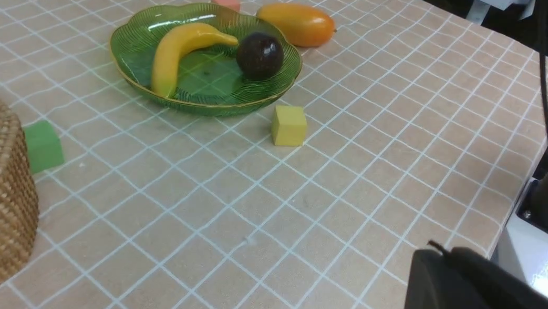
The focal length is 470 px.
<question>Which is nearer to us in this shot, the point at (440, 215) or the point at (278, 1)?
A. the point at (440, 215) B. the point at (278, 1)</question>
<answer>A.</answer>
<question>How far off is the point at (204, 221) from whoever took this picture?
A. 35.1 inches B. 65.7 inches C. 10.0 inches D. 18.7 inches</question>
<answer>D.</answer>
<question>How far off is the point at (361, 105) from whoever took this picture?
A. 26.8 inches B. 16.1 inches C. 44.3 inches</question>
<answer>A.</answer>
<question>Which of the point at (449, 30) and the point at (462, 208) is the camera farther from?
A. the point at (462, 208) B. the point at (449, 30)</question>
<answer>B.</answer>
